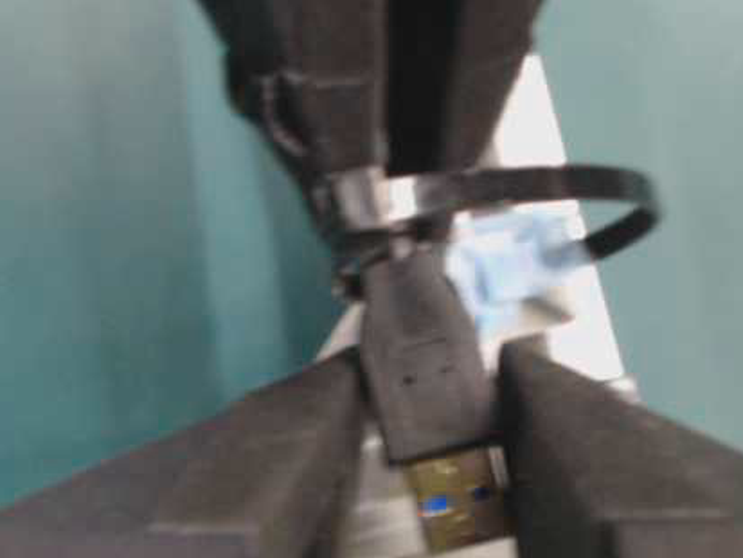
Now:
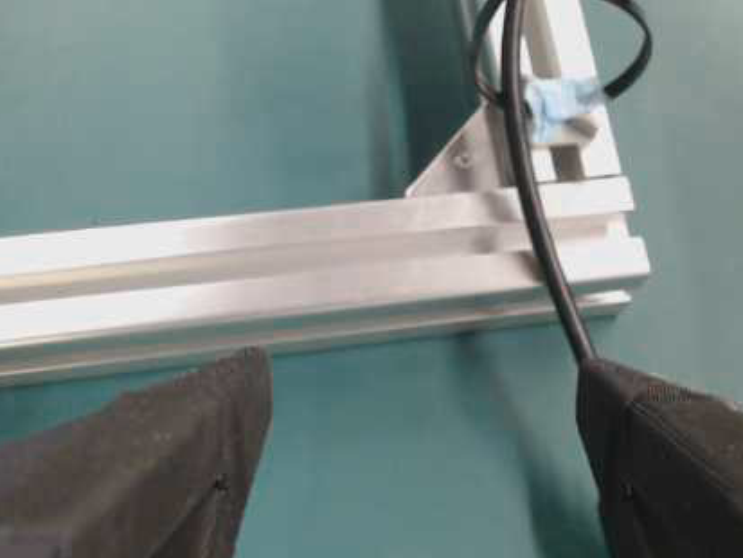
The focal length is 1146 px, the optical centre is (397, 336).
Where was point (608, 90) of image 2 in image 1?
[594, 245]
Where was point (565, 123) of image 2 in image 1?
[522, 302]
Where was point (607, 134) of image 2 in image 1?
[593, 306]
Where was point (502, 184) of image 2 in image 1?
hidden
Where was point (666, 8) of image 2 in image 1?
[682, 1]
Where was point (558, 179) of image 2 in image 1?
hidden
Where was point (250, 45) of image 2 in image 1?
[17, 154]
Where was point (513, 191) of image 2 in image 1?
hidden
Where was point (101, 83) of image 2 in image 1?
out of view
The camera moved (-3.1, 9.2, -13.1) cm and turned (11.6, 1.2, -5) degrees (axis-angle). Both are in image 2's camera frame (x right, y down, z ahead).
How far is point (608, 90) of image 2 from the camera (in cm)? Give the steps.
In image 1: (594, 245)
Lens distortion: small
With the camera's turn undone = (594, 245) rotated by (-11.6, -1.2, 5) degrees = (567, 494)
Disparity in y = 494 - 90 = 404 px
Pixels from centre = 494 - 336 = 158 px
Depth = (focal length × move down - pixels from centre × move ahead) / disparity = (1146 × 9.2 - 158 × (-13.1)) / 404 = (10543.2 - (-2069.8)) / 404 = 12613 / 404 = 31.2 cm
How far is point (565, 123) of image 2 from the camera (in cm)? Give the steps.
In image 1: (522, 302)
Lens distortion: small
With the camera's turn undone = (522, 302) rotated by (-11.6, -1.2, 5) degrees = (492, 546)
Disparity in y = 546 - 123 = 423 px
Pixels from centre = 546 - 336 = 210 px
Depth = (focal length × move down - pixels from centre × move ahead) / disparity = (1146 × 9.2 - 210 × (-13.1)) / 423 = (10543.2 - (-2751)) / 423 = 13294.2 / 423 = 31.4 cm
